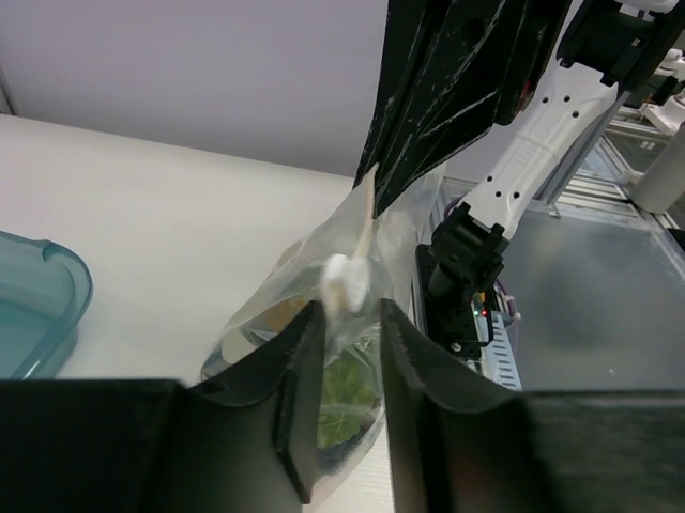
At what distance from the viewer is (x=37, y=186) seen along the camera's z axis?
601 mm

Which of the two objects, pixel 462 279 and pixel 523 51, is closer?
pixel 523 51

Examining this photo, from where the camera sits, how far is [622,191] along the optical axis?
3.026ft

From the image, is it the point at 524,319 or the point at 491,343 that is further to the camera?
the point at 524,319

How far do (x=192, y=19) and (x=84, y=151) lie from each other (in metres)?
0.27

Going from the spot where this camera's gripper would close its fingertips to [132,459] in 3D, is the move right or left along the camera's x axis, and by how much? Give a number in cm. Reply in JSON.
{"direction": "left", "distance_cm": 1.7}

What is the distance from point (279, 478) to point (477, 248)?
0.44 m

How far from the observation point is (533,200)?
0.82 meters

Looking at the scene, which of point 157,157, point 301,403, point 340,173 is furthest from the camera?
point 340,173

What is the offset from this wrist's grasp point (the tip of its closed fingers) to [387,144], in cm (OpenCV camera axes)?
(1.6, -6.6, 2.5)

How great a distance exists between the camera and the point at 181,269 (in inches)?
21.40

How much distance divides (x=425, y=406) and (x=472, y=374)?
0.03 metres

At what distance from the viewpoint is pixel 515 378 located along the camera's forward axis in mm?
522

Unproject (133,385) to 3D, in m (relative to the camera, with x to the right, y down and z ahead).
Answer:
(-0.018, 0.011, 0.034)

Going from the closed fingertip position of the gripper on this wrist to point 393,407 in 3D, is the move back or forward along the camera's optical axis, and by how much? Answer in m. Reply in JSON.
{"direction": "back", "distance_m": 0.055}

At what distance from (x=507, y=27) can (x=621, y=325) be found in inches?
24.15

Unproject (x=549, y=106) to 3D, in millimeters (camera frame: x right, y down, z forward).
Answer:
(216, -162, 444)

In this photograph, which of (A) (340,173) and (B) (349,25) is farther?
(A) (340,173)

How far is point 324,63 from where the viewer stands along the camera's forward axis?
0.67 m

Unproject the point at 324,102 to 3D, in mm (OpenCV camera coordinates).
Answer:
(-39, -264, 709)

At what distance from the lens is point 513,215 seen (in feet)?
1.54

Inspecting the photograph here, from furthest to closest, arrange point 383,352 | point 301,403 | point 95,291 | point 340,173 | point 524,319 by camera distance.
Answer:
point 340,173 > point 524,319 > point 95,291 > point 383,352 > point 301,403

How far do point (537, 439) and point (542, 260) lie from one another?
73.7 centimetres

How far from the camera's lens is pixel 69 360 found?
0.43m

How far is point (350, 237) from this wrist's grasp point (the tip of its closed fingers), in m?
0.03

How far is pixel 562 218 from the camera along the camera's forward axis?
801mm

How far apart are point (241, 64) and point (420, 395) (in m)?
0.71
